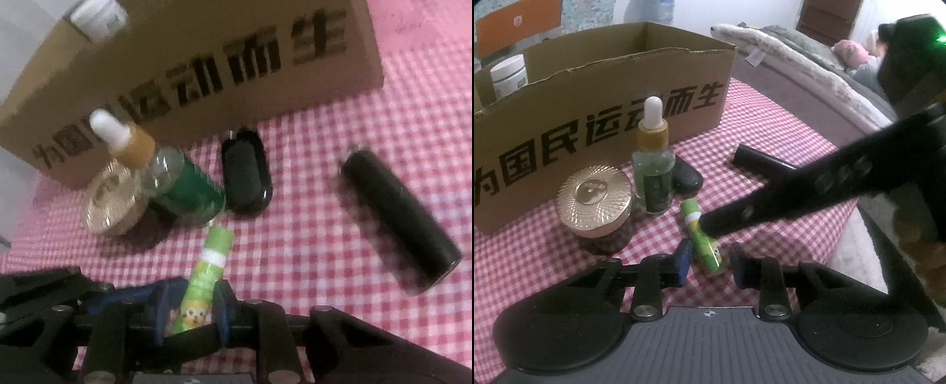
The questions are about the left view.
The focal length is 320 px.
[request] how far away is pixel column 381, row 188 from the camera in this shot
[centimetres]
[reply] Its depth is about 14.2 cm.
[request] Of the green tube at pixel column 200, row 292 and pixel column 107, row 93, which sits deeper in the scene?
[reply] I think pixel column 107, row 93.
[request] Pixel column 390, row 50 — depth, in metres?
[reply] It's roughly 0.200 m from the lens.
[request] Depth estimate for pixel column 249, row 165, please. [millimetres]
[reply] The depth is 192 mm.
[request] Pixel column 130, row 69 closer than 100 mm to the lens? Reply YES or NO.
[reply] NO
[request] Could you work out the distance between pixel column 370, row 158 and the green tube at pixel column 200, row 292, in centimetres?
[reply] Around 11.2 cm.
